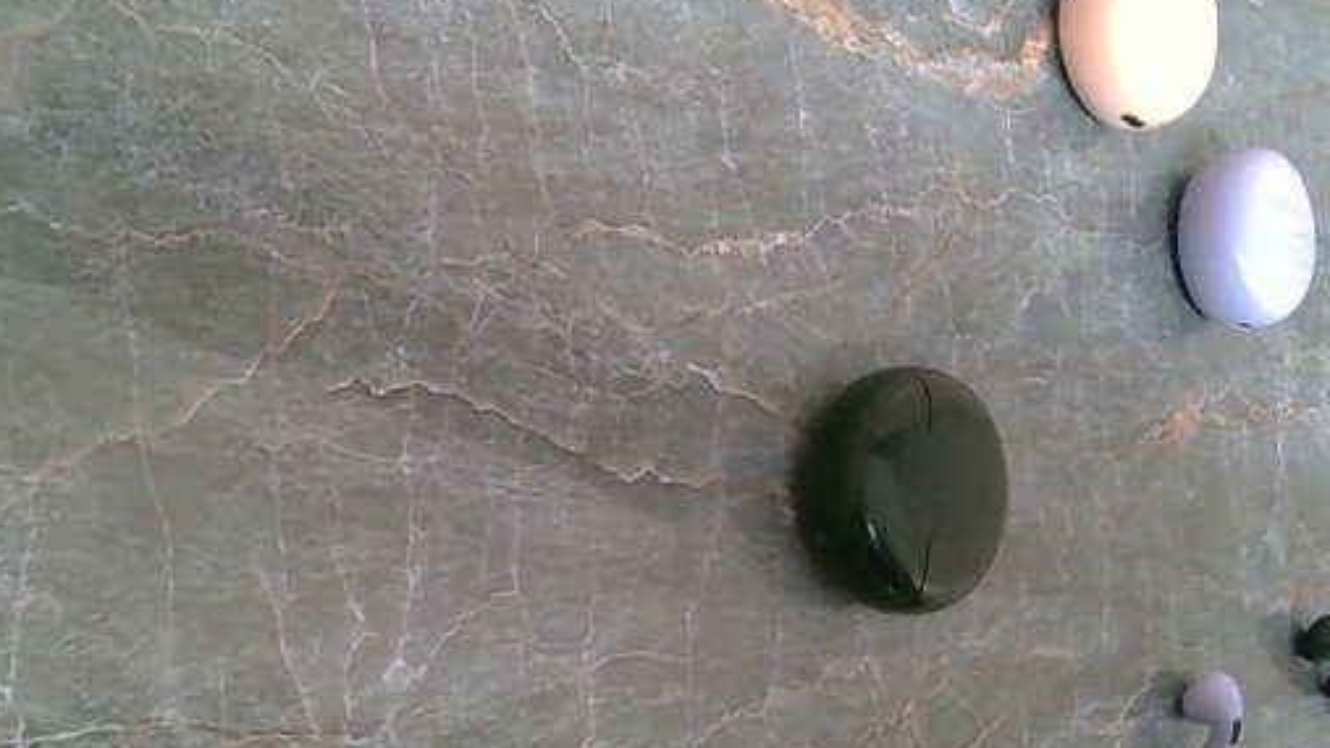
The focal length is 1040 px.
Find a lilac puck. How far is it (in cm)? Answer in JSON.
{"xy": [1247, 211], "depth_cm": 27.3}
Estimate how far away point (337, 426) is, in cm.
15.3
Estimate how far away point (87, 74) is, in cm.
13.5
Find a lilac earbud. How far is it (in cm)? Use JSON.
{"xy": [1210, 704], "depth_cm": 27.8}
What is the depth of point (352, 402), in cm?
15.5
